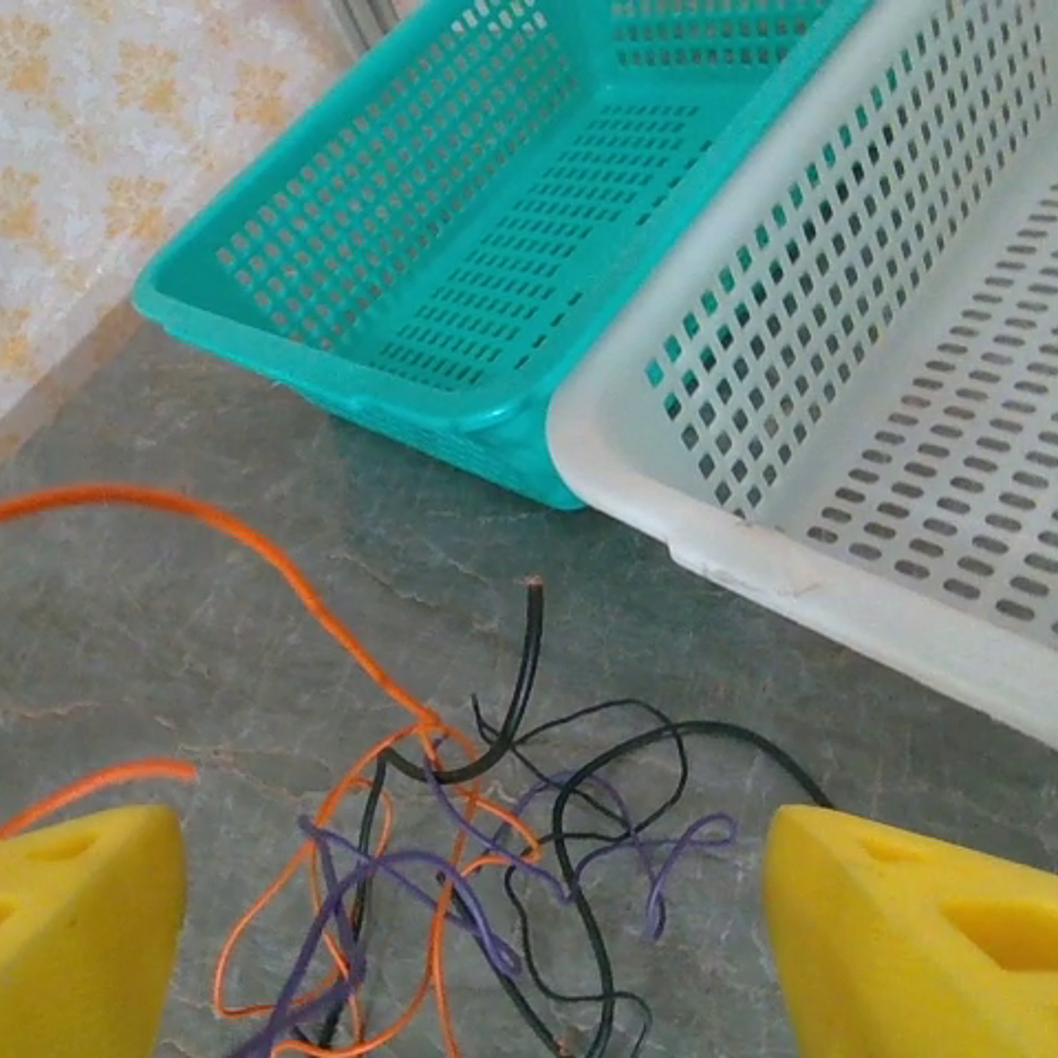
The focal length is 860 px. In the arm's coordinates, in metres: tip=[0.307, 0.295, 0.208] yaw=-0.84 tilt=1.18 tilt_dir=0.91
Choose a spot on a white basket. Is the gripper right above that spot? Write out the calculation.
White basket: pixel (876, 402)
Where the gripper would land: below the image
Offset right in the image: about 0.090 m
Offset up in the image: about 0.208 m
Image right, in the arm's axes = (cos(yaw), sin(yaw)) = (cos(-0.84), sin(-0.84)) = (0.667, -0.745)
Image up, in the arm's axes = (-sin(yaw), cos(yaw)) = (0.745, 0.667)
Move = offset right * image right + offset up * image up = 0.090 * (0.667, -0.745) + 0.208 * (0.745, 0.667) = (0.215, 0.072) m
New position = tip + move = (0.307, 0.295) + (0.215, 0.072) = (0.522, 0.367) m
Distance to move = sqrt(0.215^2 + 0.072^2) = 0.227 m
Lined up (within 0.02 m)? 0.227 >= 0.02, so no
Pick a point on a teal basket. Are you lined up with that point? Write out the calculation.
Teal basket: pixel (422, 258)
Where the gripper would land: below the image
Offset right in the image: about -0.102 m
Offset up in the image: about 0.395 m
Image right, in the arm's axes = (cos(yaw), sin(yaw)) = (cos(-0.84), sin(-0.84)) = (0.667, -0.745)
Image up, in the arm's axes = (-sin(yaw), cos(yaw)) = (0.745, 0.667)
Move = offset right * image right + offset up * image up = -0.102 * (0.667, -0.745) + 0.395 * (0.745, 0.667) = (0.226, 0.339) m
New position = tip + move = (0.307, 0.295) + (0.226, 0.339) = (0.533, 0.634) m
Distance to move = sqrt(0.226^2 + 0.339^2) = 0.407 m
Lined up (within 0.02 m)? 0.407 >= 0.02, so no
